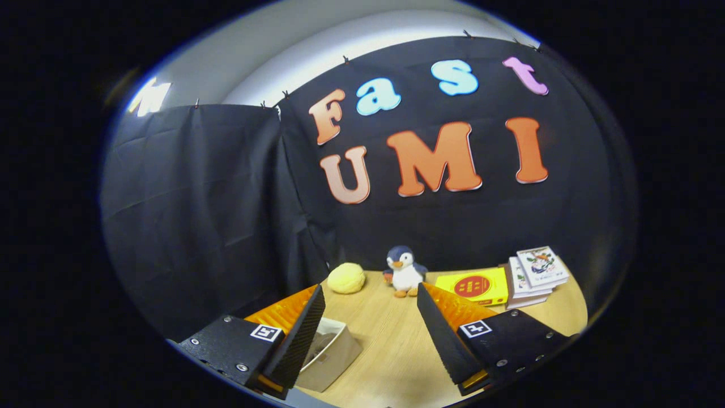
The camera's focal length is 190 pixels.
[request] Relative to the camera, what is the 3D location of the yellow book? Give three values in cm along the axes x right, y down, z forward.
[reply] 38.3, 29.1, 50.7
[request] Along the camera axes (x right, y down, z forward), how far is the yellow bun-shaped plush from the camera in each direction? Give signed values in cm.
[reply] -8.9, 32.4, 72.0
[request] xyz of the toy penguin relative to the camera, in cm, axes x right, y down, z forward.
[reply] 13.8, 27.9, 65.7
